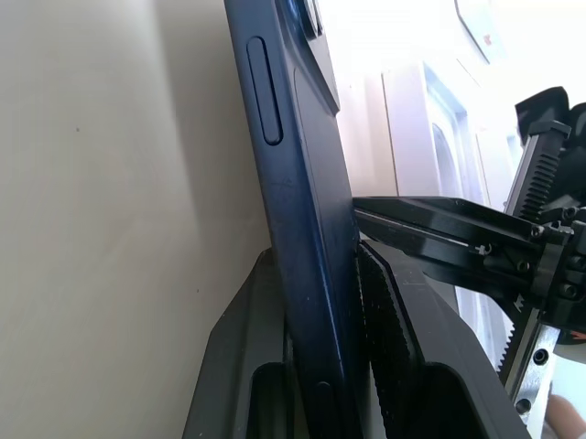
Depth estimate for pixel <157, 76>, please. Approximately 3.5 in
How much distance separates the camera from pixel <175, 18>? Approximately 3.7 in
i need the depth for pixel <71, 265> Approximately 2.7 in
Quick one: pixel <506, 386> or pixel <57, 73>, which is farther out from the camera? Pixel <506, 386>
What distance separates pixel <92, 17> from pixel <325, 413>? Approximately 3.7 in
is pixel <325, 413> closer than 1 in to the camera Nope
